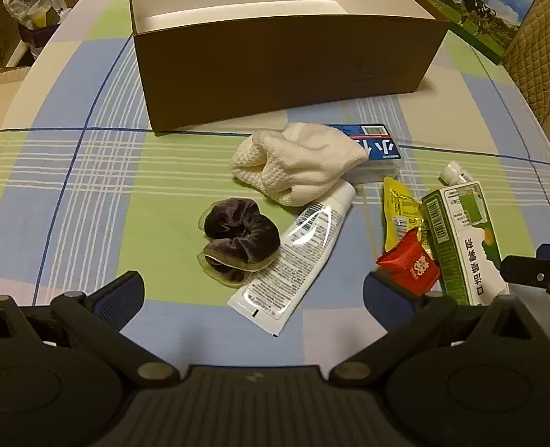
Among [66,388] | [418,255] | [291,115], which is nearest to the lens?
[66,388]

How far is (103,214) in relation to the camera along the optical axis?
26.9cm

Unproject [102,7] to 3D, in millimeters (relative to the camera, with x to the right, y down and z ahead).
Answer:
(-280, -349, 412)

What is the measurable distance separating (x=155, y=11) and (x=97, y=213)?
32.9 centimetres

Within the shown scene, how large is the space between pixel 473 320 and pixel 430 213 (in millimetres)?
211

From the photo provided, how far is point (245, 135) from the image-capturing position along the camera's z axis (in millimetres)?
330

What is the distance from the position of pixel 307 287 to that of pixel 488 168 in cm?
29.0

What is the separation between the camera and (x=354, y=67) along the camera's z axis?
0.323 meters

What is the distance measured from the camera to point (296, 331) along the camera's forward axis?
0.248 m

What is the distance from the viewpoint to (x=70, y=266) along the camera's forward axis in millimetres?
242

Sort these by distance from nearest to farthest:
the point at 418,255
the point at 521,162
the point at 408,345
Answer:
1. the point at 408,345
2. the point at 418,255
3. the point at 521,162

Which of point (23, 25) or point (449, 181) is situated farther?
point (23, 25)

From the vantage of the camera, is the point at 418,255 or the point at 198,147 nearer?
the point at 418,255

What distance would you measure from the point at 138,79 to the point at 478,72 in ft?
1.760

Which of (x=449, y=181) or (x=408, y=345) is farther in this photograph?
(x=449, y=181)

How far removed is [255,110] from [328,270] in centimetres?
17.9

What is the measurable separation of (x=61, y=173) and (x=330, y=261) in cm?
26.6

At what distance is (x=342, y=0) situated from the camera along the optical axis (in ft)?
1.535

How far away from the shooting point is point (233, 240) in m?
0.239

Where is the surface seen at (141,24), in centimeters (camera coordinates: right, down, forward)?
(-19.0, -28.2, 39.4)

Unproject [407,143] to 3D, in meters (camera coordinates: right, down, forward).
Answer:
(0.152, -0.087, 0.355)

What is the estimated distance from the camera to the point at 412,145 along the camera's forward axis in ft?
1.167

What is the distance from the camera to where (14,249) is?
0.237 metres
